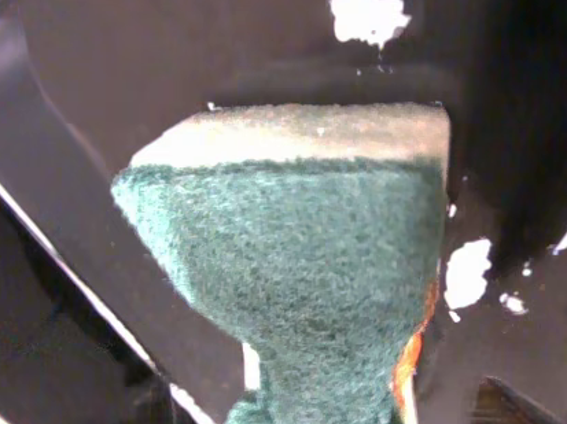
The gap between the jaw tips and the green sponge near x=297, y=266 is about 3.9 cm.
